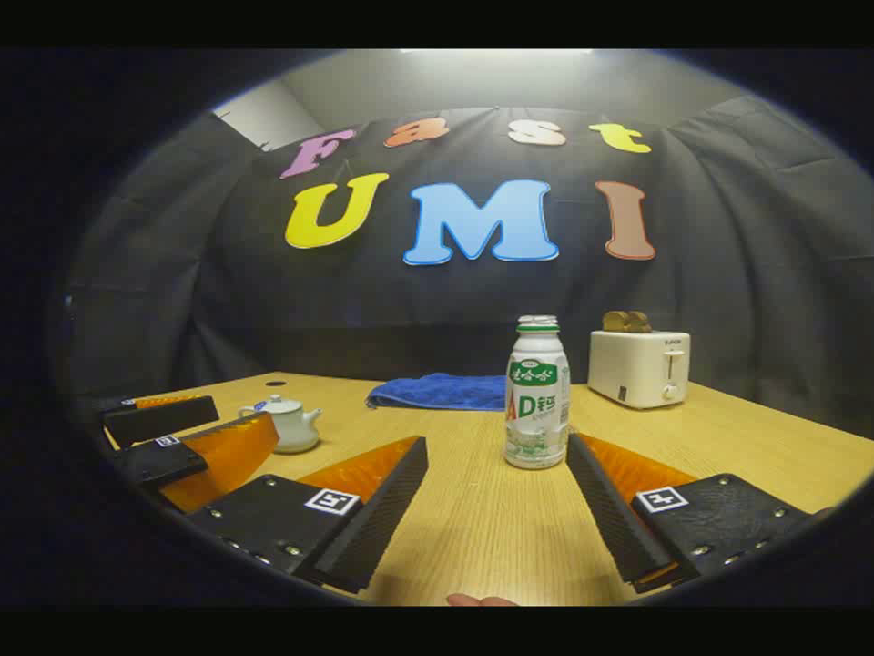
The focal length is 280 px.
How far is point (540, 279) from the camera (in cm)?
62.4
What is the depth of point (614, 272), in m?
0.604
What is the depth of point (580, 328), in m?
0.633
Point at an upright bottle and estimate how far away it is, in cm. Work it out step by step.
Pixel: (537, 396)
Edge pixels: (505, 391), (570, 393)
Size in the image = sqrt((570 - 505)^2 + (393 - 391)^2) = 65 px
True size ≈ 6.5 cm
Depth = focal length * true size / size in the image = 280 * 6.5 / 65 = 28.0 cm
